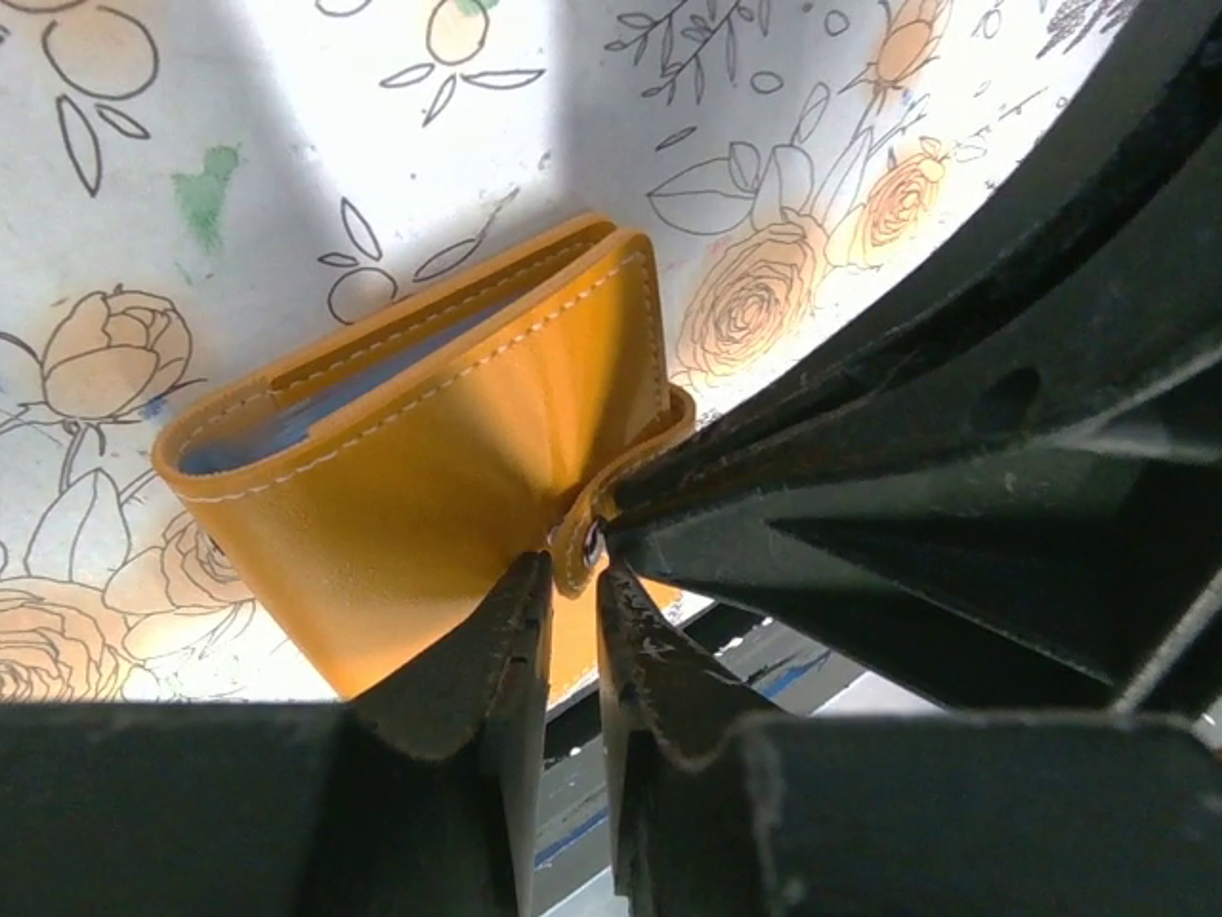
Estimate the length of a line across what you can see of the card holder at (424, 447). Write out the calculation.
Actual size ~ 8.1 cm
Edges: (263, 604), (689, 398)
Size in the image = sqrt((689 - 263)**2 + (604 - 398)**2) = 473 px
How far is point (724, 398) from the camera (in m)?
0.183
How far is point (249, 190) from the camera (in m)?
0.097
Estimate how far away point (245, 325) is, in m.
0.107
